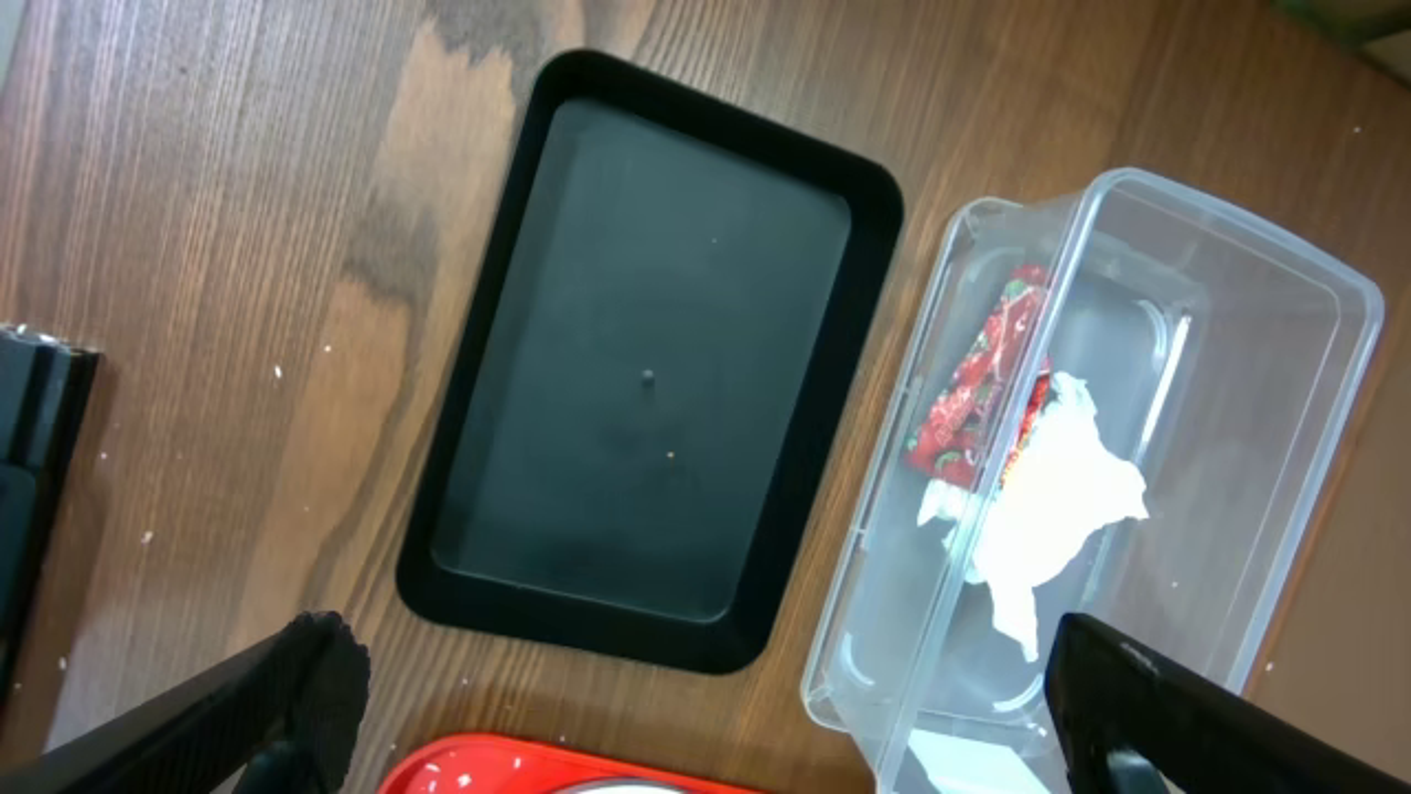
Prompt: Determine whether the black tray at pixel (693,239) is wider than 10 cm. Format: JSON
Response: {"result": true}

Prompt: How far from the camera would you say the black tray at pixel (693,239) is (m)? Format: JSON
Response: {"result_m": 0.374}

